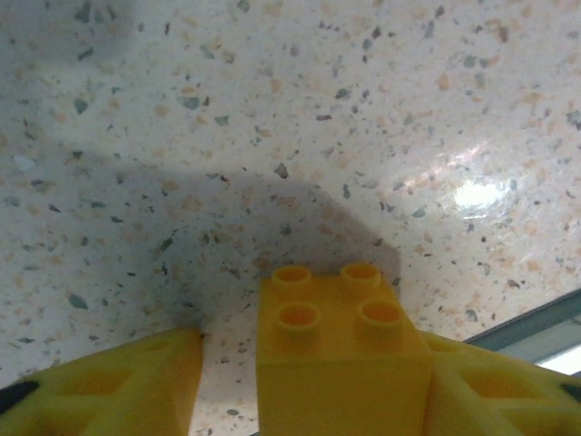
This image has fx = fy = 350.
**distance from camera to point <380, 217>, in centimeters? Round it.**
9 cm

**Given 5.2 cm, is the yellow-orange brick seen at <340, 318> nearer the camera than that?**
nope

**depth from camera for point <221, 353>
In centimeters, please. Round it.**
10 cm

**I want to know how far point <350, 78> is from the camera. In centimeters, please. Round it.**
8 cm

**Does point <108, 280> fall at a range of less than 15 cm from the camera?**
yep

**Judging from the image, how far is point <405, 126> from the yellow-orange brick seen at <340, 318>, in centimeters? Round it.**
4 cm

